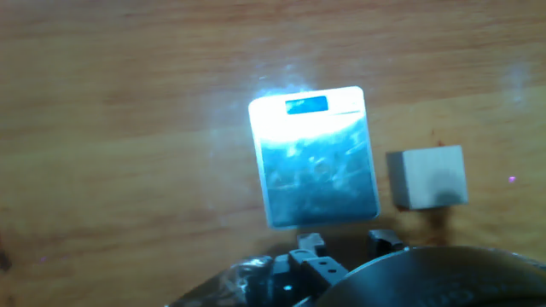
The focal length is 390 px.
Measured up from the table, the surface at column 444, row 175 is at 4.9 centimeters.
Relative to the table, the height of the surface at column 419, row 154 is 4.9 centimeters.
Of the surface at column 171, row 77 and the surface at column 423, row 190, the surface at column 171, row 77 is lower.
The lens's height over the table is 37.5 centimeters.
